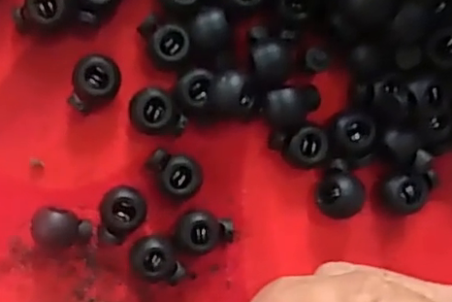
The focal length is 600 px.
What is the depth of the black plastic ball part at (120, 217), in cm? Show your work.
Opposite edges: (121, 185), (121, 242)
True size ≈ 1.9 cm
Apparent size = 242 − 185 = 57 px
Distance from the camera = focal length × true size / apparent size = 600 × 1.9 / 57 = 20.0 cm
